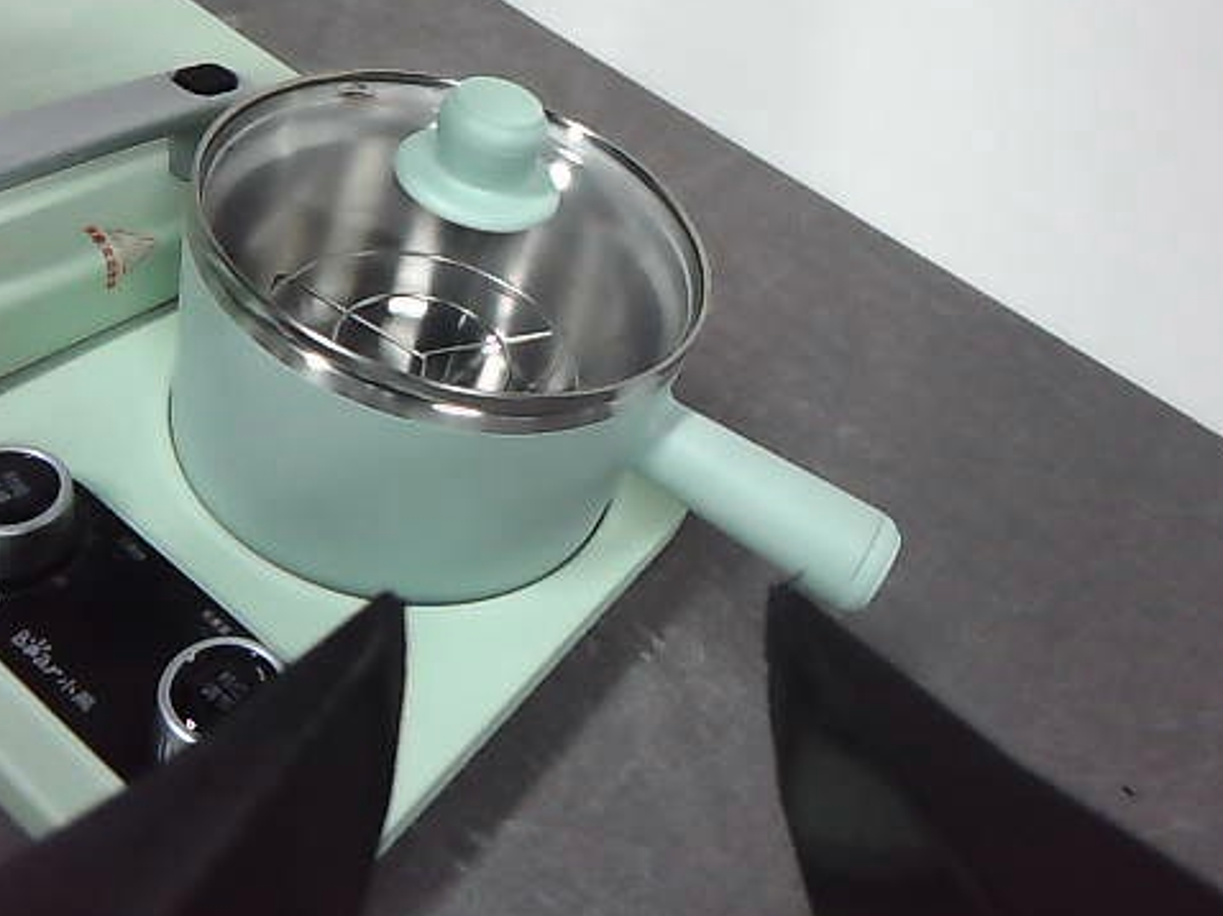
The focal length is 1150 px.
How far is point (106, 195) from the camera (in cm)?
38.1
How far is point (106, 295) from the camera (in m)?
0.379
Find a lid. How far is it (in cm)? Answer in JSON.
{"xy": [428, 241], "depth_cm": 40.1}
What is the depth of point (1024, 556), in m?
0.538
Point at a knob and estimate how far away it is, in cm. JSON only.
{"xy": [3, 497], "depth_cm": 31.0}
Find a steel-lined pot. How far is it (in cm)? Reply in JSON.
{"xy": [446, 292], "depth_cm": 40.3}
